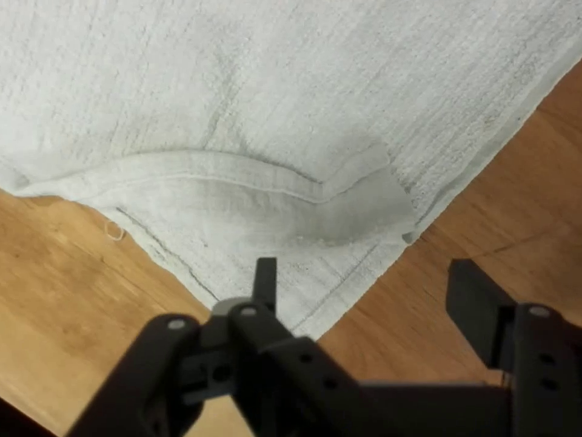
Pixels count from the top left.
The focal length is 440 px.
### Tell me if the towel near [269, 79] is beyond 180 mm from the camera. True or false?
true

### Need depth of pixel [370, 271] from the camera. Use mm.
about 261 mm

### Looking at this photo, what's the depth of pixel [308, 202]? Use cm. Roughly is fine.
about 25 cm

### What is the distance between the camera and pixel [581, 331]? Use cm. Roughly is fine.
about 12 cm

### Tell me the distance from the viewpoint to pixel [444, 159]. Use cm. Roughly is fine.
about 24 cm

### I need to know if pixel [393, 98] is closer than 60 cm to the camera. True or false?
true

